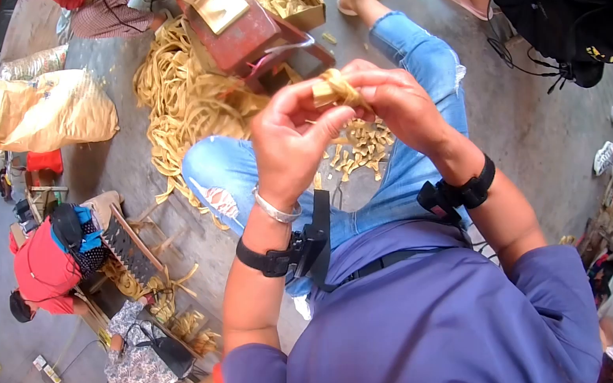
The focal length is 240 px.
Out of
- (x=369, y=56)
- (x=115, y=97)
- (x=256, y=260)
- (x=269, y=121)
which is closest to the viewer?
(x=269, y=121)

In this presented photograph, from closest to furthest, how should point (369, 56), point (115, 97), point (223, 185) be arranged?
point (223, 185) < point (369, 56) < point (115, 97)

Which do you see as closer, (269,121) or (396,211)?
(269,121)

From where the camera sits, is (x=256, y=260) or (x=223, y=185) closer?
(x=256, y=260)

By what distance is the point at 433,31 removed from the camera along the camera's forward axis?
0.587 meters

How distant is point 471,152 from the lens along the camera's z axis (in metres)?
0.215

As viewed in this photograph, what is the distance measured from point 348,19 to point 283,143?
0.708 metres

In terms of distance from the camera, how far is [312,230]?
30.1cm

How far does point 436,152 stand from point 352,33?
0.647 m

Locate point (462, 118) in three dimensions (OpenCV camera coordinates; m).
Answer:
(0.287, -0.135, 0.364)

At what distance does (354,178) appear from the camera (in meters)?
0.818

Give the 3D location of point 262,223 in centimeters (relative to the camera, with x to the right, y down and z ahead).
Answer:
(-4.4, 3.2, 24.0)

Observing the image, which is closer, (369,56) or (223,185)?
(223,185)

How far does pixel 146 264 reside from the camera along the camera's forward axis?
758 mm

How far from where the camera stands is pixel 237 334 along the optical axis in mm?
266

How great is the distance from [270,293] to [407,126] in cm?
23.9

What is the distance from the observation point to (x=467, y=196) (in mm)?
234

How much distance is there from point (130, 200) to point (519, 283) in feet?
4.968

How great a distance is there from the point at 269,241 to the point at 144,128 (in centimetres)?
103.1

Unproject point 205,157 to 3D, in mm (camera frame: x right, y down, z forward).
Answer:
(-162, -56, 362)

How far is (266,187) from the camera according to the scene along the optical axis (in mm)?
225

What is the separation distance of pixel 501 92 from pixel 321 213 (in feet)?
2.702

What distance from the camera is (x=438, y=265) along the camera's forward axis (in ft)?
0.722
